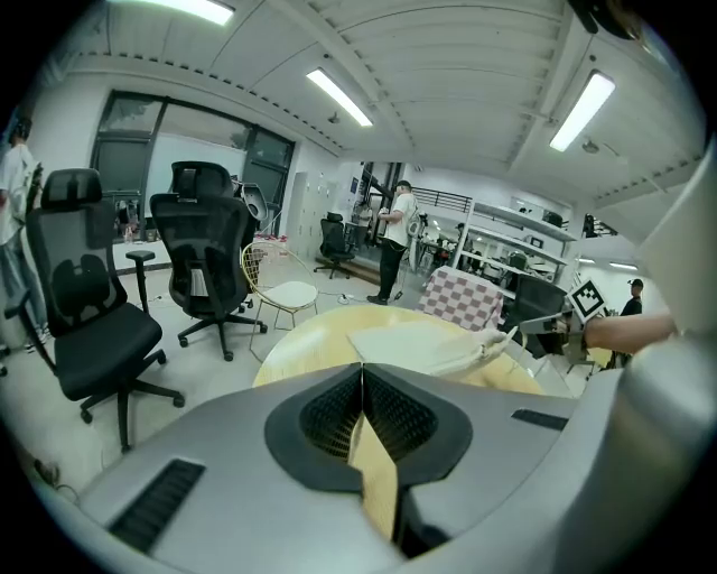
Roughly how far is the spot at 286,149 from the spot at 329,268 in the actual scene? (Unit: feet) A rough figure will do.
~9 ft
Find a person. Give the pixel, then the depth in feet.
393,240, 7 ft
